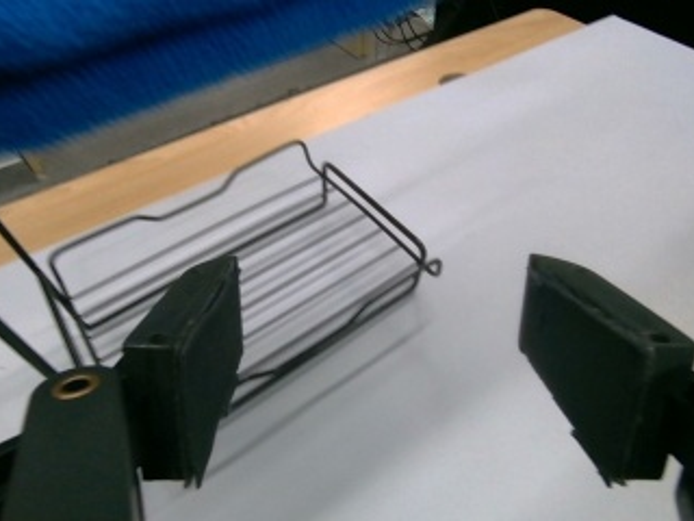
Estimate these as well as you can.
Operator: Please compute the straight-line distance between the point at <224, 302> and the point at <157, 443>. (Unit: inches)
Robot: The distance from the point at <224, 302> to the point at <157, 443> is 1.0 inches.
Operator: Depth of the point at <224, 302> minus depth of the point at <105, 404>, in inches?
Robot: How much farther the point at <224, 302> is than the point at <105, 404> from the camera: 0.9 inches.
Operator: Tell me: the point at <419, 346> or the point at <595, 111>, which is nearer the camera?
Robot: Depth-wise, of the point at <419, 346> and the point at <595, 111>, the nearer is the point at <419, 346>.
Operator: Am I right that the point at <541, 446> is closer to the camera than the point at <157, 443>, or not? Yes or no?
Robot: No
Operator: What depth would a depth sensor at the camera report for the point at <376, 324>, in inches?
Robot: The estimated depth of the point at <376, 324> from the camera is 12.4 inches.
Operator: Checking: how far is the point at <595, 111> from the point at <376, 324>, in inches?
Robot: Measured point to point, the point at <595, 111> and the point at <376, 324> are 13.5 inches apart.
